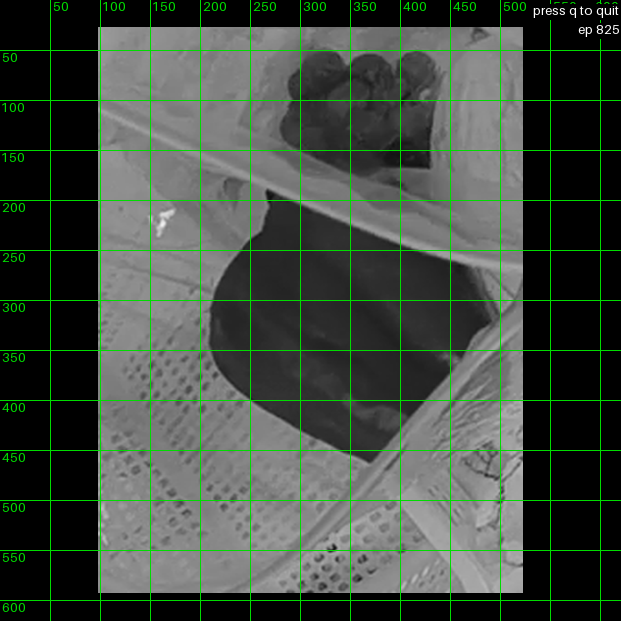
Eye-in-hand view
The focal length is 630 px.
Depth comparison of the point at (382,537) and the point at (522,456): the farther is the point at (382,537).
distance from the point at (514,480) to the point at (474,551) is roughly 10.1 centimeters
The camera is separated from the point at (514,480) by 35.7 centimeters.
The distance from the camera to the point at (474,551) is 26.8 centimeters.
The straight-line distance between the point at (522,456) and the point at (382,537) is 11.4 centimeters.
